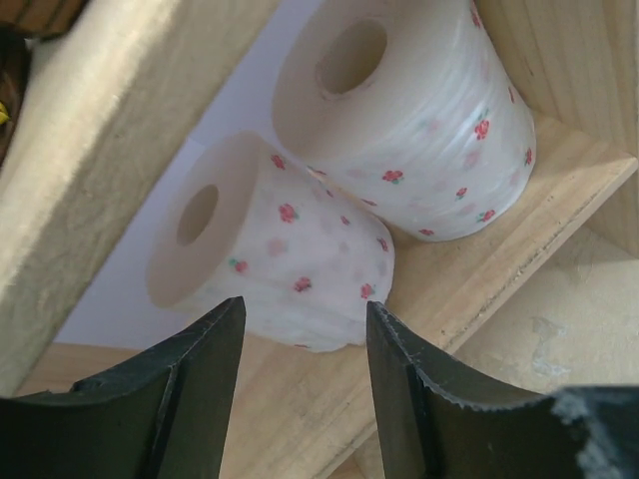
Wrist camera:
<question>Give me the direct distance from the spot at pixel (322, 435) to the spot at pixel (478, 264). Use meters. Number only.</question>
<answer>0.153</answer>
<question>How much distance separates the camera from the spot at pixel (248, 20)? Use meters. Number only.</question>
<answer>0.067</answer>
<question>How far is the spot at pixel (603, 245) from me, looking through this camera? Use meters. Number only.</question>
<answer>0.376</answer>
<question>What depth would a depth sensor at the camera report for the spot at pixel (605, 130)? Use meters. Number only.</question>
<answer>0.197</answer>
<question>distance from camera to the spot at pixel (613, 253)? Use meters. Number only.</question>
<answer>0.369</answer>
